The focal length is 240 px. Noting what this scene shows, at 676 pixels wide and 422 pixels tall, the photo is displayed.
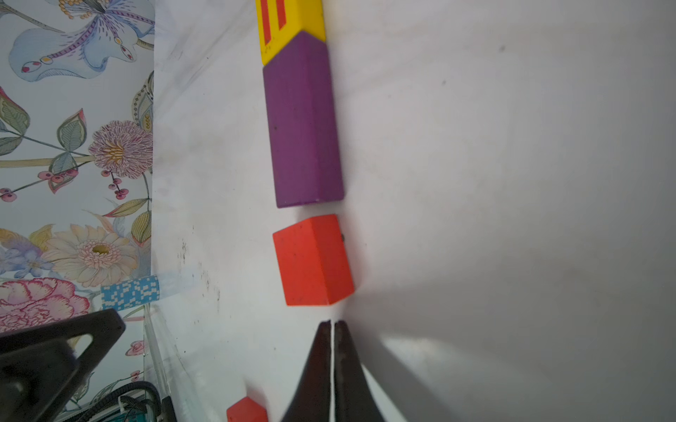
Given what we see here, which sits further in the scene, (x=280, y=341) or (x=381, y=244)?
(x=280, y=341)

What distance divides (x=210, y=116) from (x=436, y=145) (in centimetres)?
17.6

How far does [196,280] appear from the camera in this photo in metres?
0.235

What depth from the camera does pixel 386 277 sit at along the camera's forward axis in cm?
8.2

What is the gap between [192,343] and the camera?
262 mm

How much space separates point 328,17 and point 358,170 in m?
0.058

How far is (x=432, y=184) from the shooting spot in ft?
0.223

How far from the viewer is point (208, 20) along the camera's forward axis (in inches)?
6.90

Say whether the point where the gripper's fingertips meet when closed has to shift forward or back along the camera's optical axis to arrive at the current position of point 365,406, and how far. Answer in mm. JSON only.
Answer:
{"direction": "back", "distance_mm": 37}

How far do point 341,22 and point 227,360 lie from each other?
0.225 m

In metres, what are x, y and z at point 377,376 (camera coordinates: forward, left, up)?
(0.087, -0.018, -0.060)

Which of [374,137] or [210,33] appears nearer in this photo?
[374,137]

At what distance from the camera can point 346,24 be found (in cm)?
8.6

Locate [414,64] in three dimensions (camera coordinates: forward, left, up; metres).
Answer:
(0.069, -0.025, 0.038)

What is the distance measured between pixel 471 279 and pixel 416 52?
0.061m

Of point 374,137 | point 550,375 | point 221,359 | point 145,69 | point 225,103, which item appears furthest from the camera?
point 145,69

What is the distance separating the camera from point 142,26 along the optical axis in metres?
0.334

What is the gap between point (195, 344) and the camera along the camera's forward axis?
25.1cm

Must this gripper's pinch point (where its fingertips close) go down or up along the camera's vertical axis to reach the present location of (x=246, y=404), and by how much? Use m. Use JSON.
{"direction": "down", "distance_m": 0.076}

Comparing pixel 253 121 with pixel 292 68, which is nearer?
pixel 292 68

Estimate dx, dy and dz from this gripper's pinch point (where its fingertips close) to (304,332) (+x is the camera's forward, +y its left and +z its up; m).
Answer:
(0.022, 0.013, -0.009)

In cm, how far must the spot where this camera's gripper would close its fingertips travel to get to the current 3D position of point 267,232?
6.3

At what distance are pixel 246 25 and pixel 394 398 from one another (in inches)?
7.22

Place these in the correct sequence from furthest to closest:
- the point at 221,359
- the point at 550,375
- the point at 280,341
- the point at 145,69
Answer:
the point at 145,69, the point at 221,359, the point at 280,341, the point at 550,375

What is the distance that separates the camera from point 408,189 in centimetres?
7.3

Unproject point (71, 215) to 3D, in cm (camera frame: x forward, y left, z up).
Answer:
(37.2, 40.8, -2.0)

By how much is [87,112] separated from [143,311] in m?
0.389
